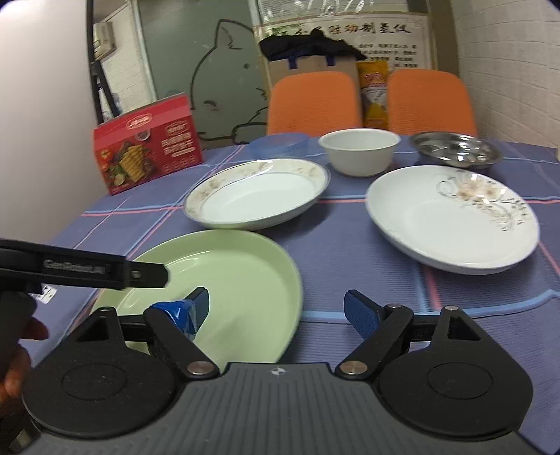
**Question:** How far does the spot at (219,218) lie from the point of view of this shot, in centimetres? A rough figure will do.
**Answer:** About 31 centimetres

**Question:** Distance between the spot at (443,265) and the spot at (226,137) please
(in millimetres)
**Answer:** About 1650 millimetres

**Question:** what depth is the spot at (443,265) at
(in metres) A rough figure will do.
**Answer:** About 0.15 metres

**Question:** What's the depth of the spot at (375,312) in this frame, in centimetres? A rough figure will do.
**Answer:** About 10 centimetres

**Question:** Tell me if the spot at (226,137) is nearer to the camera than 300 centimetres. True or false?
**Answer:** True

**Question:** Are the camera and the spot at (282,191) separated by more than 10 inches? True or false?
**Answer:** True

